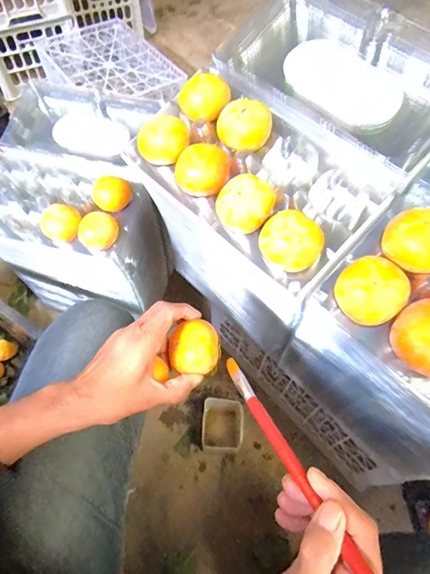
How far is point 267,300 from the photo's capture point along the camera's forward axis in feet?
1.685

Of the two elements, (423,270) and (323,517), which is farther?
(423,270)

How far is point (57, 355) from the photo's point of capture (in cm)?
42.1

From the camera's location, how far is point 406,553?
1.053 ft

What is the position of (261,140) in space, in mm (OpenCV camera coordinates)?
(46, -147, 373)

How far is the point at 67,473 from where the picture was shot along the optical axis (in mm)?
393

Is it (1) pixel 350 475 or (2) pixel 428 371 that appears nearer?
(2) pixel 428 371

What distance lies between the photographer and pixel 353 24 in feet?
1.377

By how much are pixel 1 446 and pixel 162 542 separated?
45.8 cm

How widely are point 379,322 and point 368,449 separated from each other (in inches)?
15.08

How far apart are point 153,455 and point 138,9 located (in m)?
1.519

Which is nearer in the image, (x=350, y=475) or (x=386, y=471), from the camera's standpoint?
(x=386, y=471)

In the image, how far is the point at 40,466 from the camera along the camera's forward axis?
0.390 meters

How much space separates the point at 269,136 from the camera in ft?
1.254

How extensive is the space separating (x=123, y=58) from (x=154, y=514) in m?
1.243

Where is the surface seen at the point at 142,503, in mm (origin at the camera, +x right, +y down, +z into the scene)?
(-130, 387, 666)

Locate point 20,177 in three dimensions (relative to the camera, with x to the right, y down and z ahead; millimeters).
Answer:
(-315, -177, 602)

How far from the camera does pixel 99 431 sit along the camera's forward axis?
1.342ft

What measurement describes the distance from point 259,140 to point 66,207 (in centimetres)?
31.8

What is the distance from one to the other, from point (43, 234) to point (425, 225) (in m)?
0.486

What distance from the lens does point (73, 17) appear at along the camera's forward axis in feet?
3.894

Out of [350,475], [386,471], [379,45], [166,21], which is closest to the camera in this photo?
[379,45]

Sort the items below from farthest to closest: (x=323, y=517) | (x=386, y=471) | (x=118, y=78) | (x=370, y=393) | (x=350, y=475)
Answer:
(x=118, y=78) > (x=350, y=475) > (x=386, y=471) > (x=370, y=393) > (x=323, y=517)
